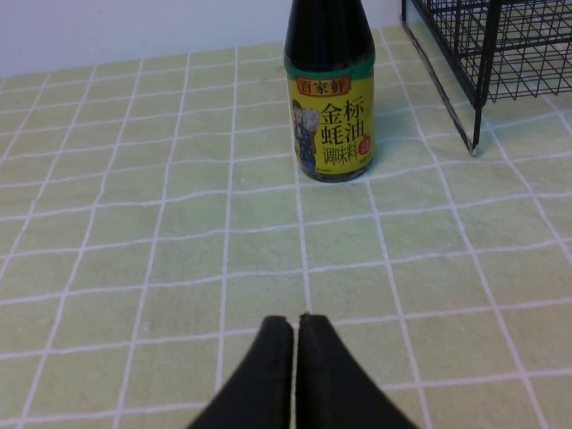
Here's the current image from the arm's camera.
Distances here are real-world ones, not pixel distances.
A straight line from the spot at pixel [406, 289] to the spot at pixel [23, 39] would be 0.46 m long.
The picture puts the spot at pixel [511, 134] at a depth of 0.39 m.
In the depth comparison of the spot at pixel [447, 43] and the spot at pixel [399, 344], the closer one is the spot at pixel [399, 344].
The range from the camera to the spot at pixel [269, 107] is 0.46 m.
When the spot at pixel [23, 39] and the spot at pixel [552, 229] are compared by camera distance, the farther is the spot at pixel [23, 39].
